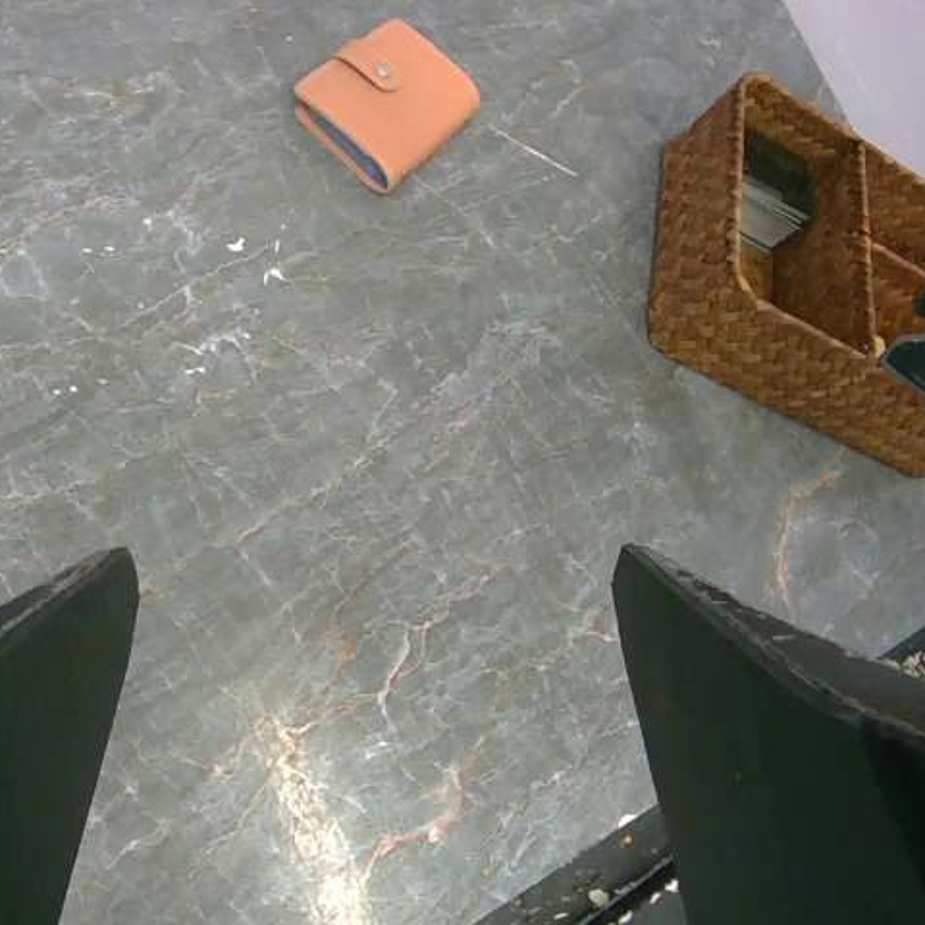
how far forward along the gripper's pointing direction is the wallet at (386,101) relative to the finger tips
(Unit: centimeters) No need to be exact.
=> 39 cm
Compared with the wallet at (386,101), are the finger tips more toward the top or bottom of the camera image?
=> bottom
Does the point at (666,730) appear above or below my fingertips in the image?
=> below
